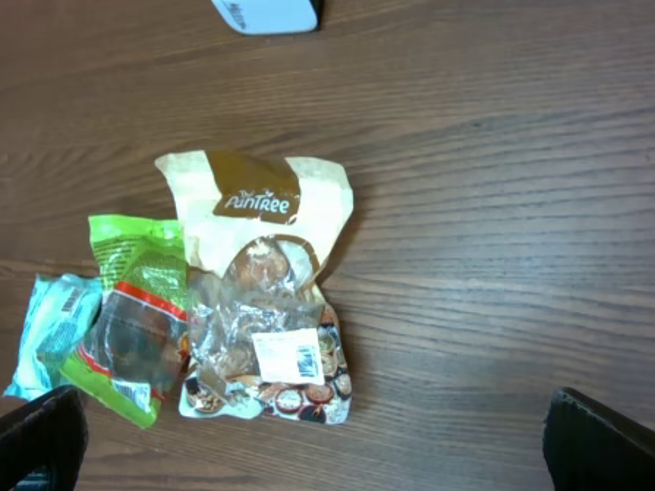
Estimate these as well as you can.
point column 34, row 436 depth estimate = 77 mm
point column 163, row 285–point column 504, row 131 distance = 294 mm
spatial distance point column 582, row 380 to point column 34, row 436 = 317 mm
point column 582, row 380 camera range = 308 mm
